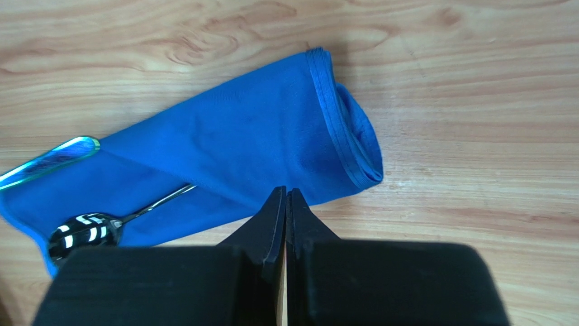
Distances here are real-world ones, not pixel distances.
Measure point (55, 252) to point (526, 66), straight line. Roughly is fine.
Around 320 mm.
So is point (409, 165) further from the camera than 120 mm, would you say?
Yes.
Distance between point (530, 216) and the spoon at (78, 231) please
Roughly is fine.
Around 299 mm.
The spoon at (78, 231) or point (482, 210), which one's closer?
Point (482, 210).
From the camera's point of view, is point (526, 66) more than 230 mm away?
No.
Would you say point (55, 252) lies more than 100 mm from where the camera is?
Yes.
Camera distance of point (176, 172)? Roughly is fine.
Around 179 mm.
